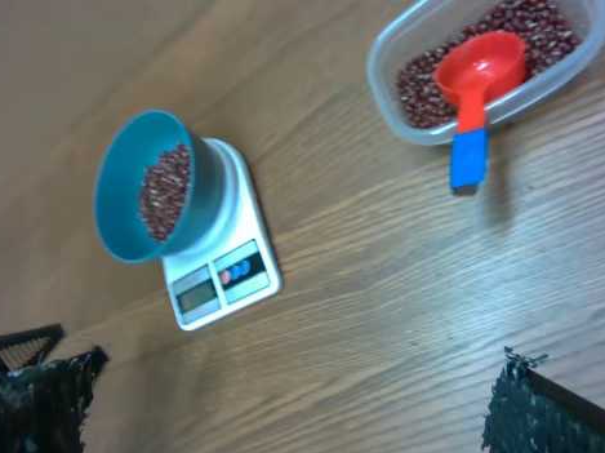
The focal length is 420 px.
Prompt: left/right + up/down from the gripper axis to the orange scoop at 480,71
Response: Approximately 14.8 cm right and 4.8 cm up.

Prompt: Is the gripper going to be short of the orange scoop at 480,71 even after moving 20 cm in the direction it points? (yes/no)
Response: yes

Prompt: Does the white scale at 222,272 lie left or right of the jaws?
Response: Confirmed: left.

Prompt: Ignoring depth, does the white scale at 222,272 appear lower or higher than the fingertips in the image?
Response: In the image, the white scale at 222,272 appears higher than the fingertips.

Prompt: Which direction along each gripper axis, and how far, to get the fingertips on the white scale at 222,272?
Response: It's 8.4 cm left, 17.1 cm down and 34.2 cm forward in the gripper's frame.

